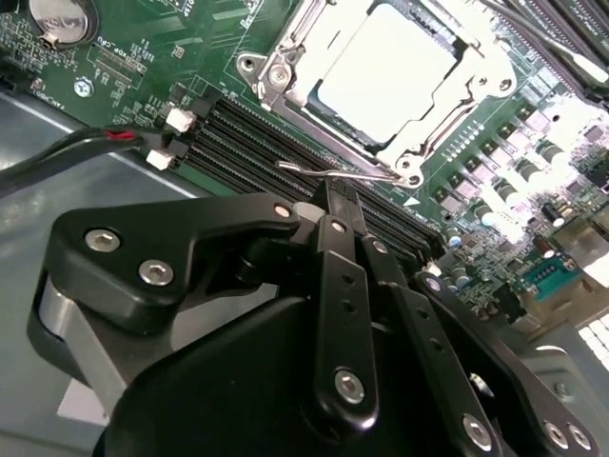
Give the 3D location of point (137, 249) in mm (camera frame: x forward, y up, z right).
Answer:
(75, -5, -33)

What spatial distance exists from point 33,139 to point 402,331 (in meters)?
0.154

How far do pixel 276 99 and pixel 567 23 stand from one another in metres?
0.116

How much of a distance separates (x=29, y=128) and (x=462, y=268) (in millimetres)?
224

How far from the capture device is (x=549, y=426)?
80 millimetres

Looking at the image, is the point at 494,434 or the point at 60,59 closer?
the point at 494,434

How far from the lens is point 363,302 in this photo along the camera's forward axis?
0.286ft

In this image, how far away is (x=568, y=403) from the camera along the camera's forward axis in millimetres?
171

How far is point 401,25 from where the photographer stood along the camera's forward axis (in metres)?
0.138

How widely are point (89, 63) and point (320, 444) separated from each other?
16.3 centimetres

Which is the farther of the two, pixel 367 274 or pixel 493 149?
pixel 493 149

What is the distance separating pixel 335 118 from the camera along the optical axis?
161 millimetres

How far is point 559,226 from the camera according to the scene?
8.00 inches

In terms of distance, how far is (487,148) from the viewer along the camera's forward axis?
17.4 cm

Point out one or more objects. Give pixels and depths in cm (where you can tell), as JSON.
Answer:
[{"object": "coin battery", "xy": [59, 19], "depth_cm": 13.7}, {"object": "thin wire locking lever", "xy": [324, 173]}, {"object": "cpu cover", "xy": [481, 81], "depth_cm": 15.4}]

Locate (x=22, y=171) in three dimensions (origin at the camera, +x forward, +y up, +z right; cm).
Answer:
(10.6, 1.6, -8.0)

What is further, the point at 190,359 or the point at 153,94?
the point at 153,94

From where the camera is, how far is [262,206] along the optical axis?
0.364 ft
